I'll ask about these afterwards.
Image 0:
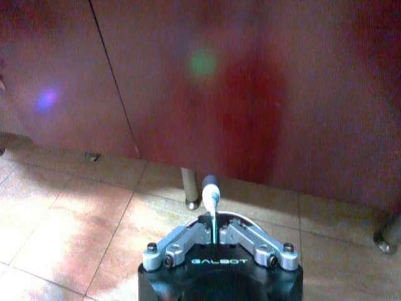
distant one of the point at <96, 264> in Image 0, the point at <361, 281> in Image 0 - the point at <96, 264> in Image 0
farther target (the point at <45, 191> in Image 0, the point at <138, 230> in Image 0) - the point at <45, 191> in Image 0
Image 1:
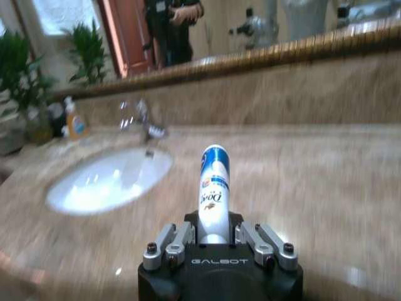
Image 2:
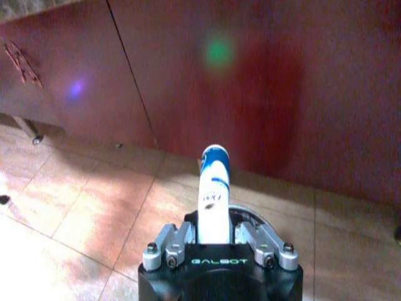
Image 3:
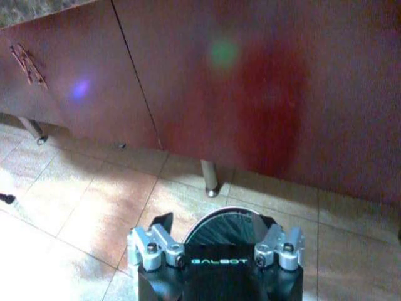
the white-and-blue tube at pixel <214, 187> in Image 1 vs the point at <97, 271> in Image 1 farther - the point at <97, 271> in Image 1
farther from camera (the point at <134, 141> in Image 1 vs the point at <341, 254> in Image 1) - the point at <134, 141> in Image 1
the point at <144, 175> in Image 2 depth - 88.3 centimetres
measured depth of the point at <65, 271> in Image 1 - 32.6 centimetres
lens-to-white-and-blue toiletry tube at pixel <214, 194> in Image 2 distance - 20.4 centimetres
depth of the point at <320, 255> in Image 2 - 58.4 centimetres
